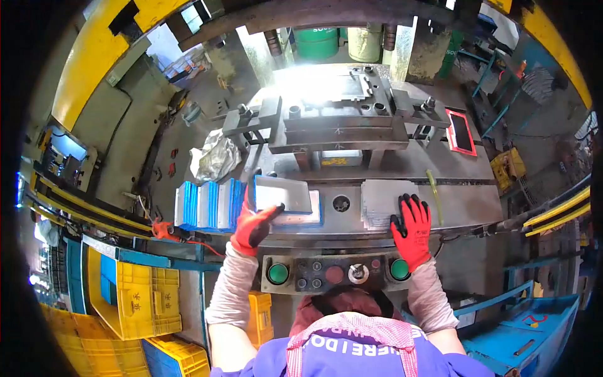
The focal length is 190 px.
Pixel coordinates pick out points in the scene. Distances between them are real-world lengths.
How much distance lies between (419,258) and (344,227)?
0.20 meters

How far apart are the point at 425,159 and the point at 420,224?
0.25 m

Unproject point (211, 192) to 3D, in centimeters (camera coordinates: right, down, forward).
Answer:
(-28.0, -1.1, 48.5)

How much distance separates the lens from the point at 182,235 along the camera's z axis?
1.884 ft

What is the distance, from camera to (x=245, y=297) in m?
0.35

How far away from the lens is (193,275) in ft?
2.21

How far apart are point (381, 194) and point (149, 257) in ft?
2.44

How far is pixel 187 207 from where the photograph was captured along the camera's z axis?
0.47 metres

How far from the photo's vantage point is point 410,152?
0.53 metres

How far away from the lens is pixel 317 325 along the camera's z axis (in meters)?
0.24

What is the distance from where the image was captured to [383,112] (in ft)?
1.17

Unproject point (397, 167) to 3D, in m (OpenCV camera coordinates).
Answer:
(0.250, -0.083, 0.522)

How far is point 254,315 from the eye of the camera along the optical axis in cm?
88.0

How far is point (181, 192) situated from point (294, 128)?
1.343 feet

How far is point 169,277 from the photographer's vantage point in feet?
1.99

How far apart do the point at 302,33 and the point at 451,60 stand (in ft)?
7.34

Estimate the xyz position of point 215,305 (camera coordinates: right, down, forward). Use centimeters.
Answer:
(-20.0, 22.6, 31.7)

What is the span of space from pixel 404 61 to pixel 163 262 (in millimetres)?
1175
